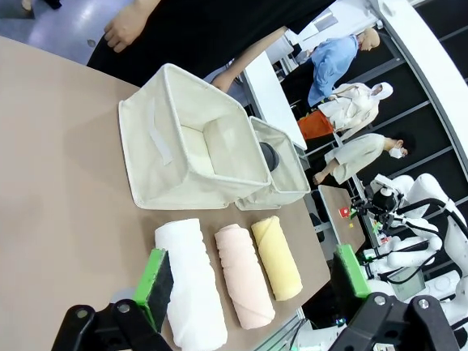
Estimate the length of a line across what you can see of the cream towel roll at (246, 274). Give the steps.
Actual span ≈ 7.4 cm
Opposite edges: (226, 282), (261, 270)
Span in the image = sqrt((261 - 226)^2 + (282 - 270)^2) = 37 px
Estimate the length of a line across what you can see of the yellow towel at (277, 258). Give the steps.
Actual span ≈ 20.7 cm
Opposite edges: (263, 219), (291, 296)
Span in the image = sqrt((291 - 263)^2 + (296 - 219)^2) = 82 px
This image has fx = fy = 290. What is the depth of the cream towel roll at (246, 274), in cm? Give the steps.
Distance from the camera = focal length * actual span / span in the image = 290 * 7.4 / 37 = 58.0 cm
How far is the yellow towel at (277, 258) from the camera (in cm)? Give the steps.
Distance from the camera = focal length * actual span / span in the image = 290 * 20.7 / 82 = 73.2 cm
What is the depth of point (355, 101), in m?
2.87
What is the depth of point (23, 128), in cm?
32.3
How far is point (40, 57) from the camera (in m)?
0.38
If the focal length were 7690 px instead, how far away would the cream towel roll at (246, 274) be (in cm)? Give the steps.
Distance from the camera = focal length * actual span / span in the image = 7690 * 7.4 / 37 = 1538.0 cm
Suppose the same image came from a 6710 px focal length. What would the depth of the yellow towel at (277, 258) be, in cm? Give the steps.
Distance from the camera = focal length * actual span / span in the image = 6710 * 20.7 / 82 = 1693.9 cm
